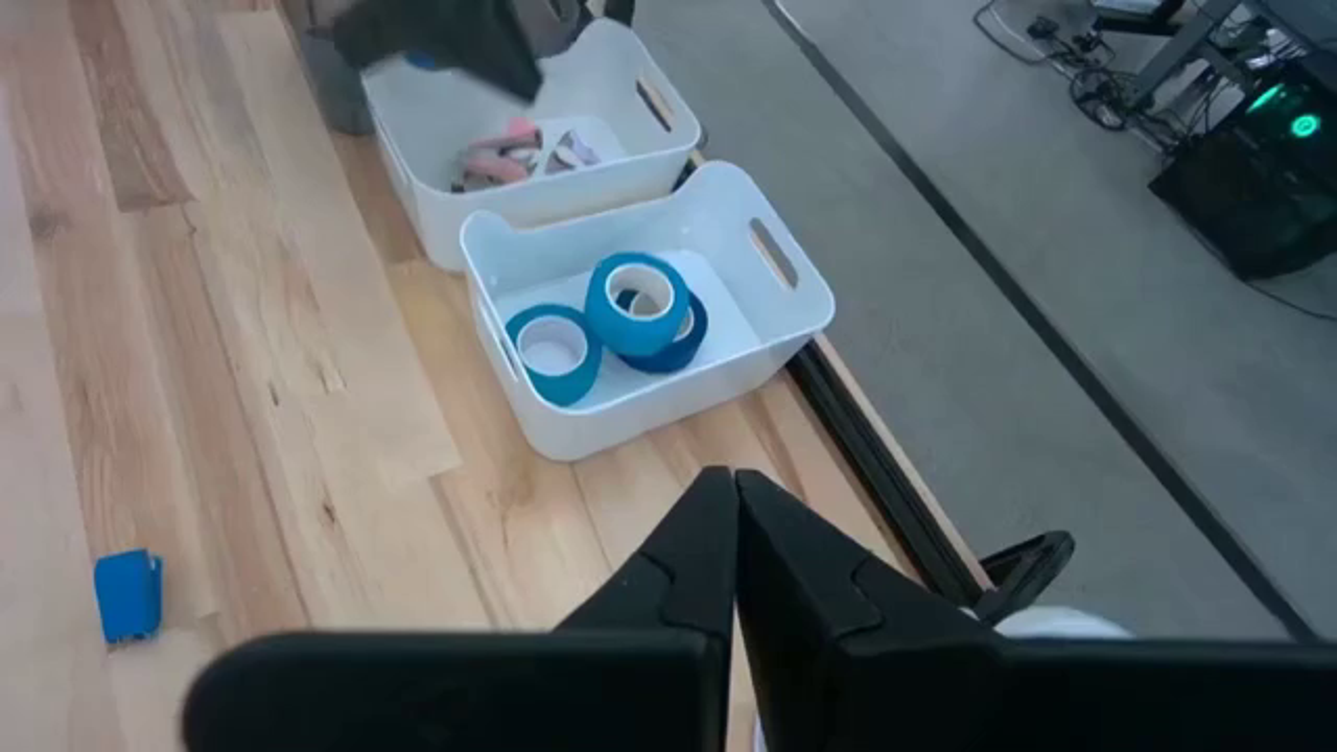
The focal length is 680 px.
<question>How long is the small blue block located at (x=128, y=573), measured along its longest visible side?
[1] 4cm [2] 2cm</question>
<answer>1</answer>
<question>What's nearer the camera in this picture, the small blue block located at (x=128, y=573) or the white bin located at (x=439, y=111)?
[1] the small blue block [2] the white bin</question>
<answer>1</answer>
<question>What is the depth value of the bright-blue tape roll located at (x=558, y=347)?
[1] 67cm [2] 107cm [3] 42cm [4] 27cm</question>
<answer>3</answer>
